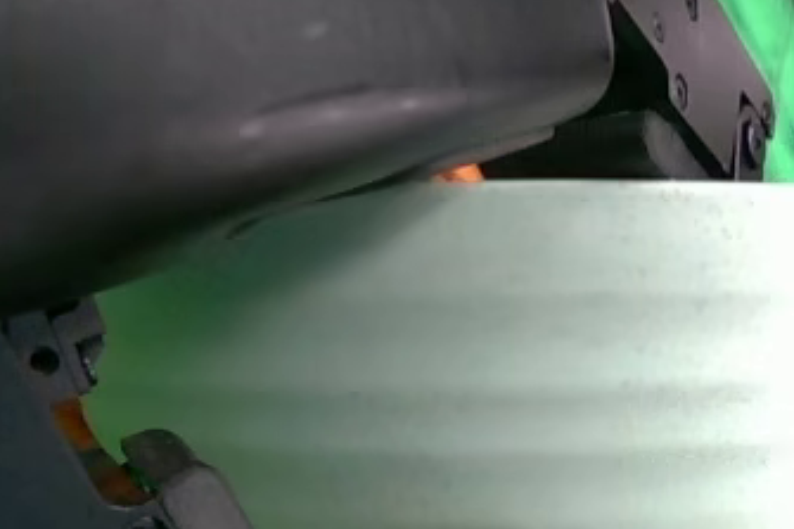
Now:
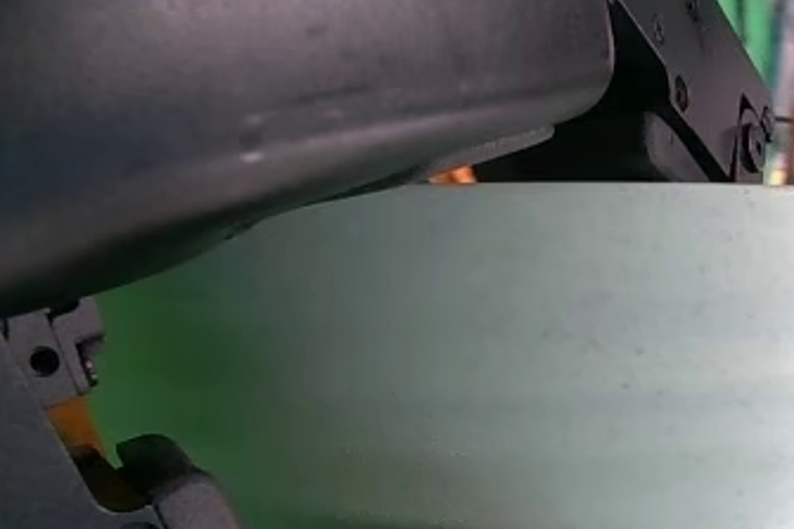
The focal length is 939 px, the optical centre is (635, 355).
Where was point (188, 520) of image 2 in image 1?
on the gripper
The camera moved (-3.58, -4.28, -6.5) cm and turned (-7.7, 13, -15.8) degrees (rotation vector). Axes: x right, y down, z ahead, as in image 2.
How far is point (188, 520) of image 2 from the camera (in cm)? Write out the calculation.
Same point in image 1: it moves with the camera, so can't triangulate
Estimated depth ≈ 6.7 cm
